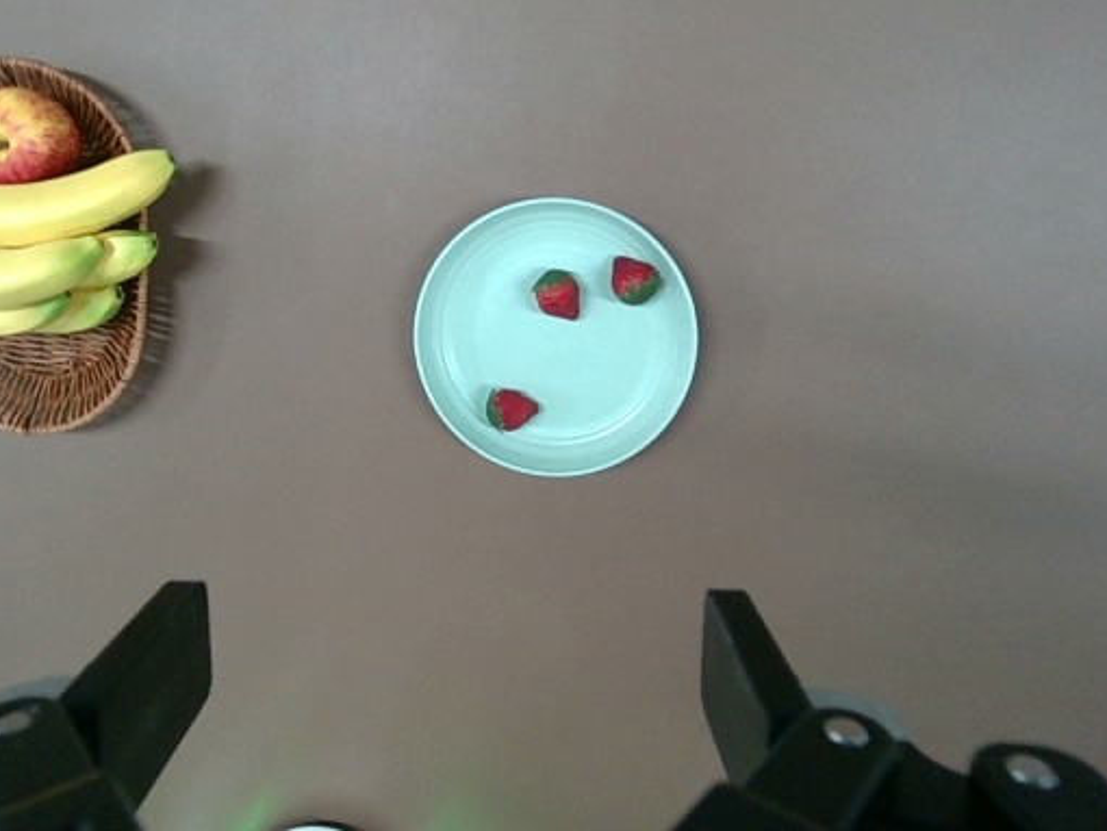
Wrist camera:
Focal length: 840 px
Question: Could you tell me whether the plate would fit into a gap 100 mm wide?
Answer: no

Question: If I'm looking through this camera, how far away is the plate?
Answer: roughly 609 mm

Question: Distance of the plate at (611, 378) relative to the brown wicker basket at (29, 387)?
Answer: roughly 457 mm

